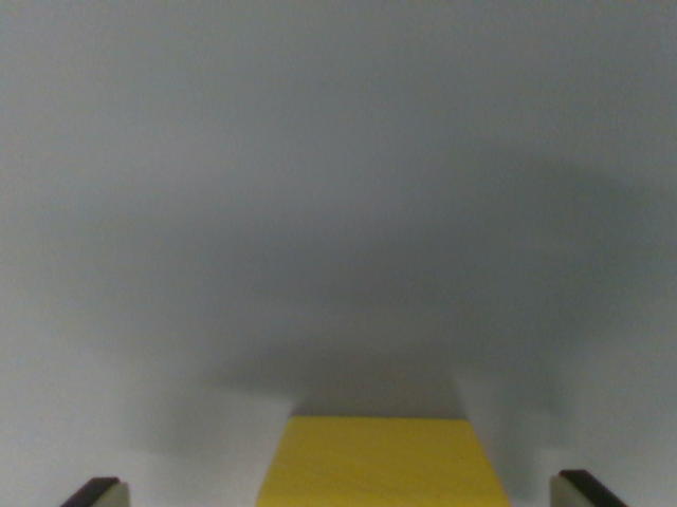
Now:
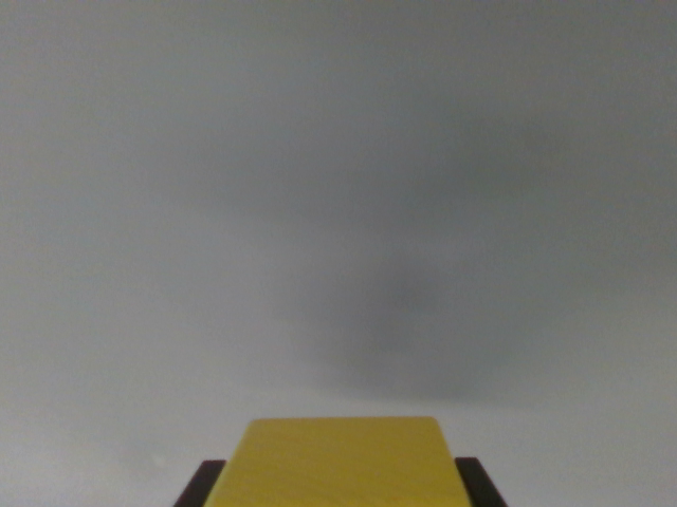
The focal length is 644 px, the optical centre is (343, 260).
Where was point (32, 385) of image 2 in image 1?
out of view
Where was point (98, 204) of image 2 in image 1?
[10, 145]
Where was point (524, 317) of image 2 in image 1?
[596, 300]
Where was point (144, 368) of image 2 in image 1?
[75, 371]
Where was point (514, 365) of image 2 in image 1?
[582, 367]
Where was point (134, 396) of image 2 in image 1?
[62, 410]
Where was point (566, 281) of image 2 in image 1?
[655, 250]
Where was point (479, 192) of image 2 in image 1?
[536, 127]
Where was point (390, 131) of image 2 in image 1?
[413, 42]
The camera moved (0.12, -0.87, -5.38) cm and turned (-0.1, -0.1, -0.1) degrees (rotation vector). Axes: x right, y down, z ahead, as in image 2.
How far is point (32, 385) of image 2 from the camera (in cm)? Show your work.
In image 1: out of view, so can't triangulate
Depth: about 20.3 cm
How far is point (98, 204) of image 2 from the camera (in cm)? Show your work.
In image 1: (10, 145)
Lens distortion: small
Corrected for the turn = (10, 145) rotated by (0.1, 0.1, 0.1) degrees = (12, 143)
Disparity in x = 12 - 98 = -86 px
Pixels from centre = 12 - 343 = -331 px
Depth = (focal length * move right - pixels from centre * move ahead) / disparity = (644 * 0.12 - (-331) * (-5.38)) / (-86) = (77.28 - 1780.78) / (-86) = -1703.5 / (-86) = 19.8 cm
